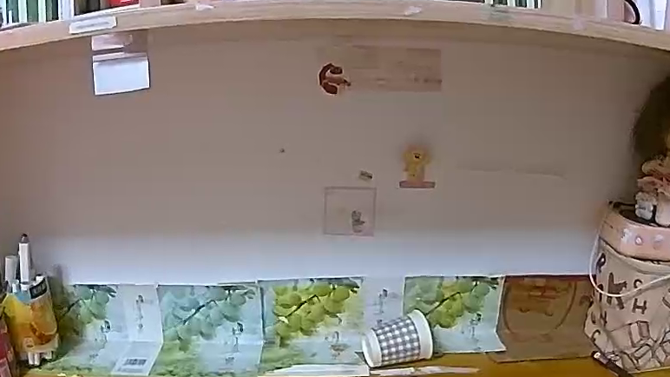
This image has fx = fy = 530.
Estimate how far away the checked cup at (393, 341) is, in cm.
73.6
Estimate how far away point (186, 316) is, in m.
0.795
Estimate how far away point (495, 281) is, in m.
0.754
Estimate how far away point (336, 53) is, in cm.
66.1
